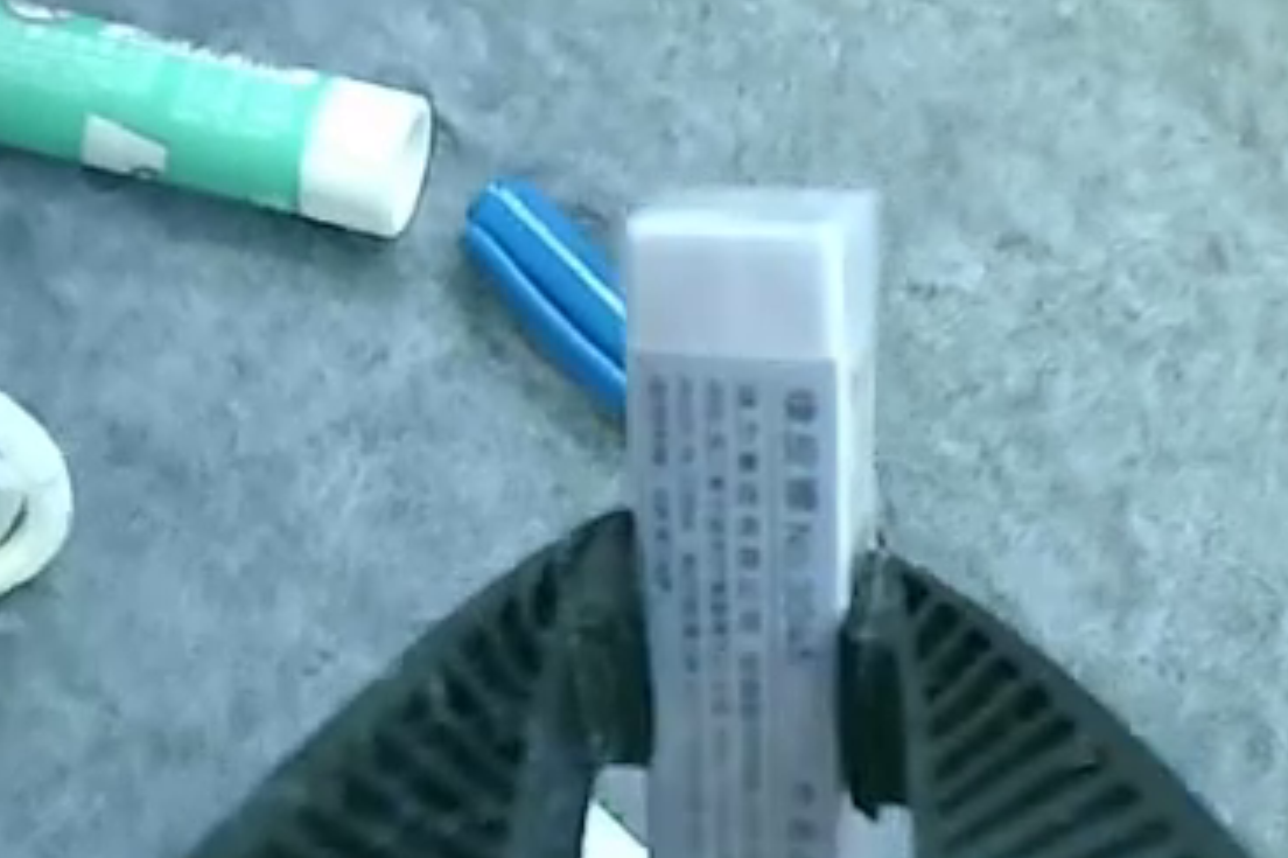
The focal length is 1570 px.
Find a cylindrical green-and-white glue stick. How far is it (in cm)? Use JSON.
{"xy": [96, 89], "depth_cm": 20.2}
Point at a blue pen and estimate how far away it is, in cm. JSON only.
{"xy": [551, 288], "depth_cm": 21.3}
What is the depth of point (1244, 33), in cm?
24.5
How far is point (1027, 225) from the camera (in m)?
0.234
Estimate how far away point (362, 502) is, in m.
0.213
